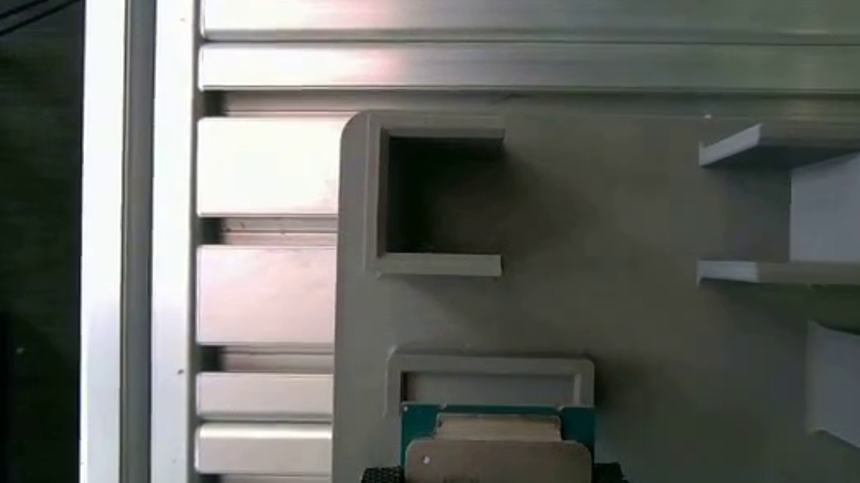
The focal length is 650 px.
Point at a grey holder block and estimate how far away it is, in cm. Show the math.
Position in the image: (837, 168)
Opposite edges: (795, 127), (795, 283)
Size in pixels = 283 - 127 = 156 px
True size: about 3.7 cm
Depth = focal length * true size / size in pixels = 650 * 3.7 / 156 = 15.4 cm
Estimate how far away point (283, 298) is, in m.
0.202
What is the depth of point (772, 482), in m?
0.192
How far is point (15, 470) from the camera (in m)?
1.053
